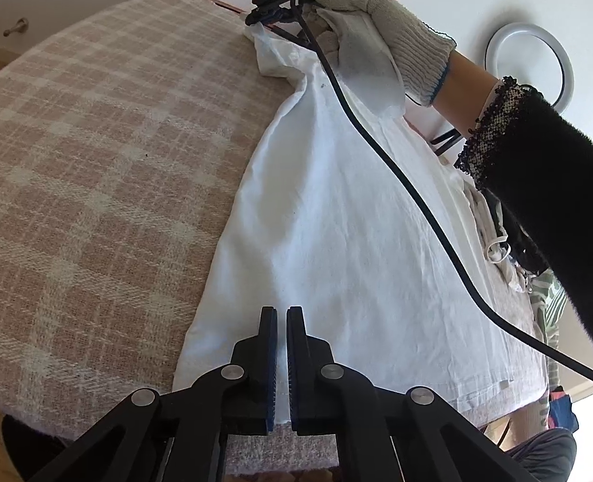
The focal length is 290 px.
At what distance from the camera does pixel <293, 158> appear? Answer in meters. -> around 0.210 m
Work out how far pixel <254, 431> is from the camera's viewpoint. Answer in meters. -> around 0.065 m
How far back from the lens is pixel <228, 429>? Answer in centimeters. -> around 6.4 cm
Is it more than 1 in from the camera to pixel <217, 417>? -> yes
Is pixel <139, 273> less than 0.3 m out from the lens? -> yes
